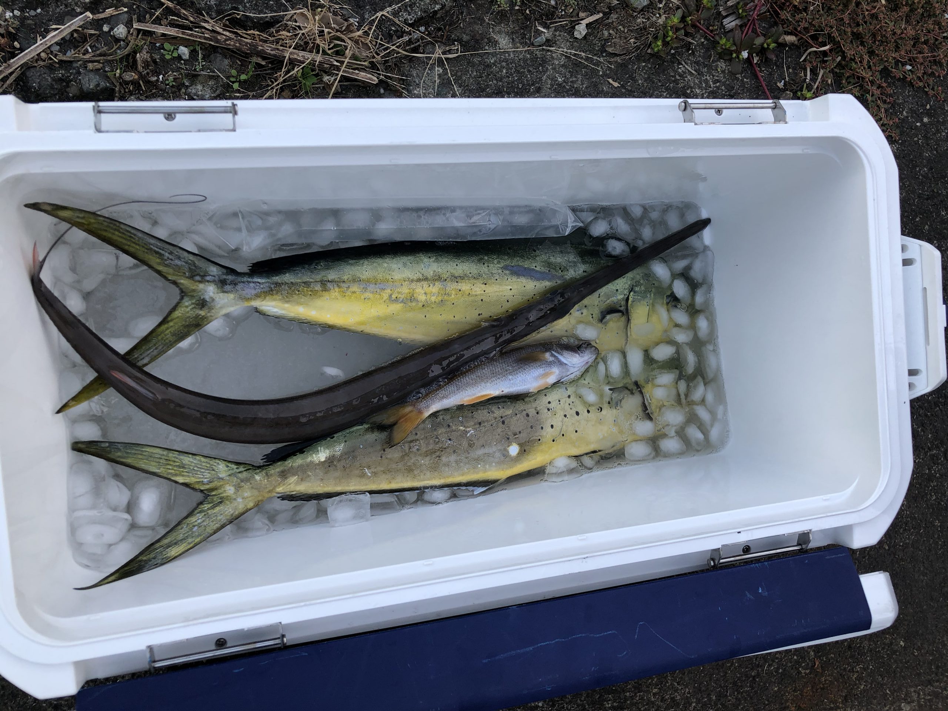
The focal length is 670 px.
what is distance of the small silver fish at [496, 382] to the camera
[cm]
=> 70.0
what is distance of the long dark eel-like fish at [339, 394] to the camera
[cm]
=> 64.0
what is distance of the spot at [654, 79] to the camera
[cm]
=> 83.4
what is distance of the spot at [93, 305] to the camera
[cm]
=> 68.7
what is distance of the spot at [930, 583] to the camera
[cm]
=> 92.9
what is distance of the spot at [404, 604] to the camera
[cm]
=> 56.4
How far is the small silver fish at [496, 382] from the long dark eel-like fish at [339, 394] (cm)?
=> 16.3
